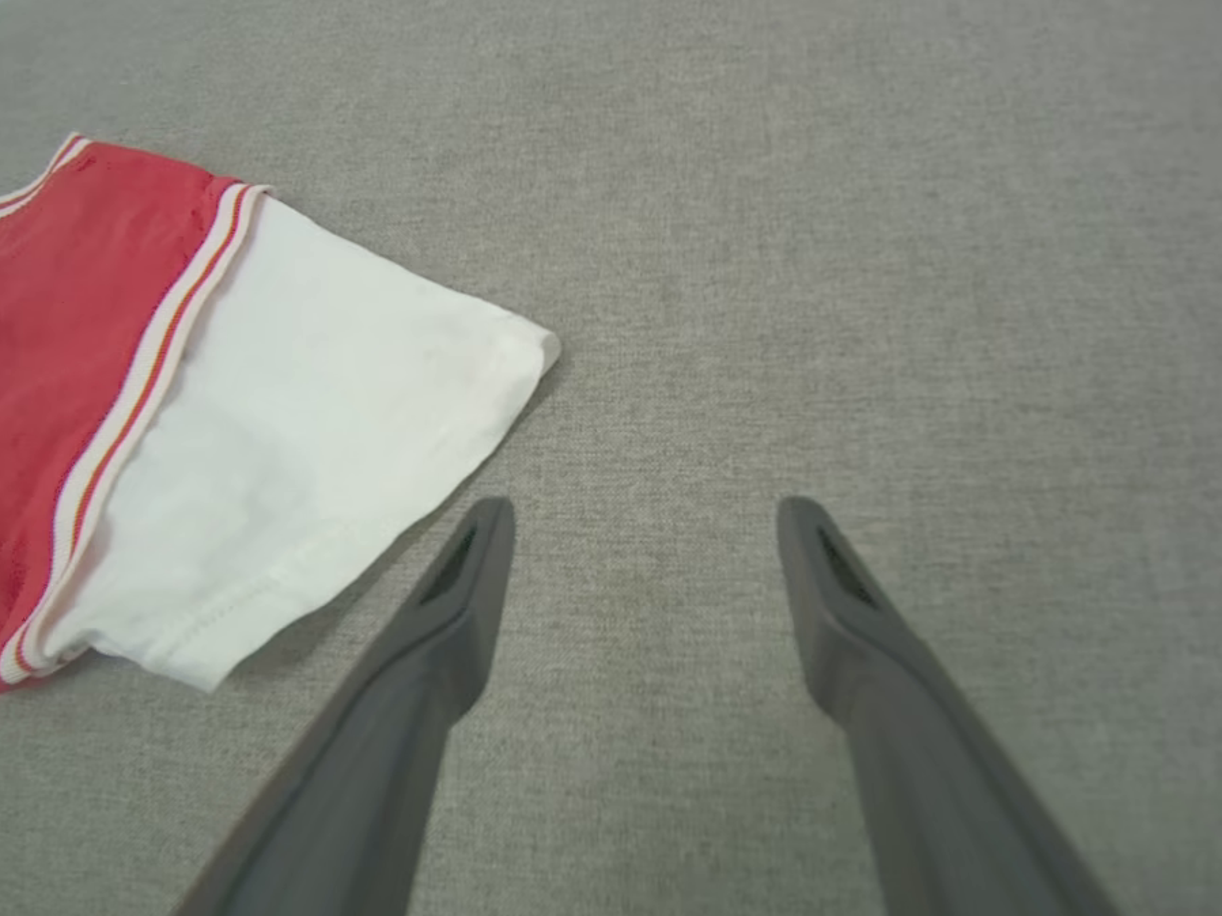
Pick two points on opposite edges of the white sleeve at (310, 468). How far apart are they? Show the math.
True size ≈ 12.2 cm
Edge pixels: (200, 686), (410, 273)
Size in pixels = √((410 - 200)² + (686 - 273)²) = 463 px
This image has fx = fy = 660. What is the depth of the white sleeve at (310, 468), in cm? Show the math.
Distance from the camera = focal length · true size / size in pixels = 660 · 12.2 / 463 = 17.4 cm
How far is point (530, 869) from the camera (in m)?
0.143
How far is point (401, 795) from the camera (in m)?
0.065
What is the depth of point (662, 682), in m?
0.151
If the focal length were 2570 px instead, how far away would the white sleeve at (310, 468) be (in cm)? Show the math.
Distance from the camera = focal length · true size / size in pixels = 2570 · 12.2 / 463 = 67.7 cm
